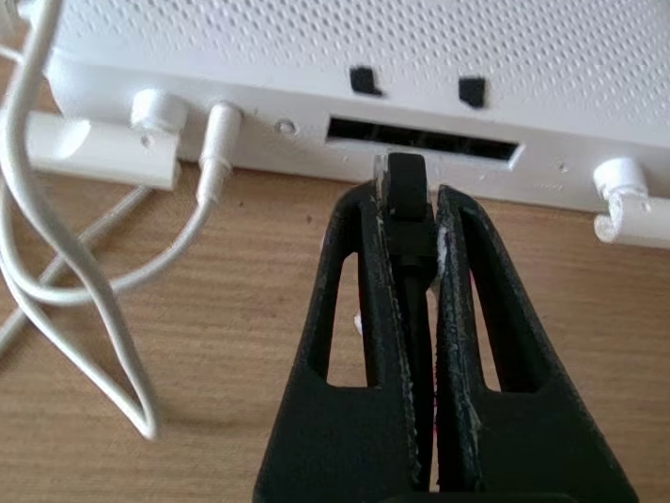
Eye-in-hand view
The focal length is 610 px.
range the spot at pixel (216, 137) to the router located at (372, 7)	2.5 in
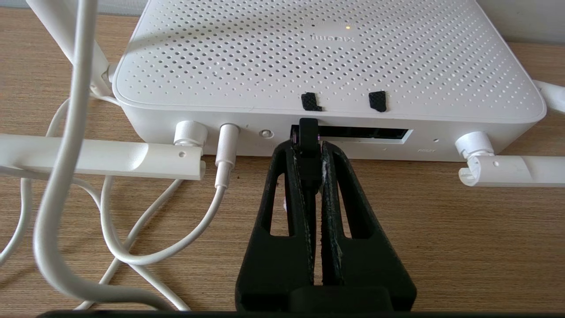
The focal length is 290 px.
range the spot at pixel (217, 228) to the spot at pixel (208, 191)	0.8 in
